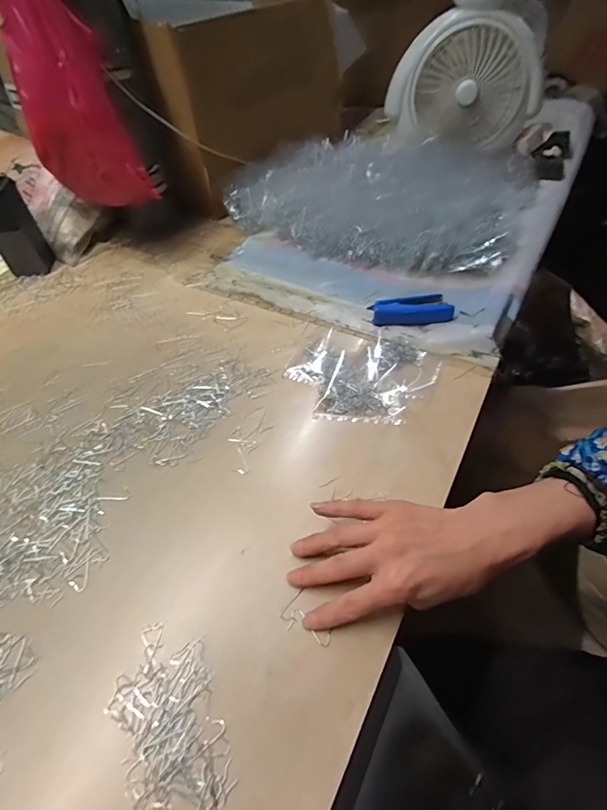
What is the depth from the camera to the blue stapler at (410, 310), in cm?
55.3
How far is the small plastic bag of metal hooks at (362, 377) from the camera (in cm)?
49.8
